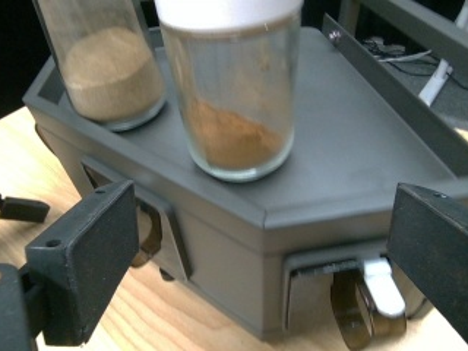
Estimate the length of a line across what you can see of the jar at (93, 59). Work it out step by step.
Real size ≈ 5.8 cm
Edge pixels: (60, 72), (147, 40)
Size in pixels = √((147 - 60)² + (72 - 40)²) = 93 px
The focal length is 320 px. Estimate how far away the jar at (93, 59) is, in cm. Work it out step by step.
Distance = focal length · real size / size in pixels = 320 · 5.8 / 93 = 20.0 cm
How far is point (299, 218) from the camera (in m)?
0.126
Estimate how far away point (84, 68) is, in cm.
19.3
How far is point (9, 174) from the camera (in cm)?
33.2
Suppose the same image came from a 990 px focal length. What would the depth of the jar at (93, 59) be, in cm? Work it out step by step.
Distance = focal length · real size / size in pixels = 990 · 5.8 / 93 = 61.7 cm
